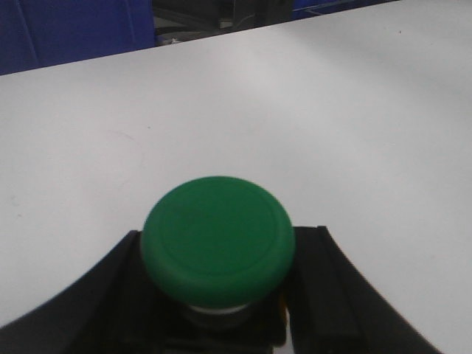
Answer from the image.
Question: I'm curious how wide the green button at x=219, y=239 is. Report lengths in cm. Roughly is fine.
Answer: 4 cm

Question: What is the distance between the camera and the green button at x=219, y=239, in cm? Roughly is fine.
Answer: 8 cm

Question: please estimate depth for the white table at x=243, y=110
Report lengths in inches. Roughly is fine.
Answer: 10 in

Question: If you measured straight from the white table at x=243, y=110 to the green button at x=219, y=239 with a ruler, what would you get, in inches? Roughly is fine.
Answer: 7 in

